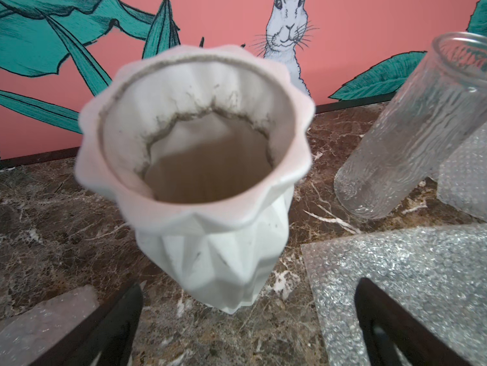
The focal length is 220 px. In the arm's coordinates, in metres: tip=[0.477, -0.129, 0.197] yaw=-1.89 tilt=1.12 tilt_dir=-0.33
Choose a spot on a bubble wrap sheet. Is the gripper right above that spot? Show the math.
Bubble wrap sheet: at (475, 279)
Where the gripper would land: (245, 322)
Offset right in the picture ≈ 0.280 m
Offset up in the picture ≈ 0.039 m
Picture right, in the arm's axes = (cos(yaw), sin(yaw)) = (cos(-1.89), sin(-1.89)) = (-0.314, -0.949)
Picture up, in the arm's axes = (-sin(yaw), cos(yaw)) = (0.949, -0.314)
Move = offset right * picture right + offset up * picture up = 0.280 * (-0.314, -0.949) + 0.039 * (0.949, -0.314) = (-0.051, -0.278) m
Target = tip + move = (0.477, -0.129) + (-0.051, -0.278) = (0.426, -0.407) m
Length of the move = sqrt((-0.051)^2 + (-0.278)^2) = 0.283 m
Lined up (within 0.02 m)? 0.283 >= 0.02, so no
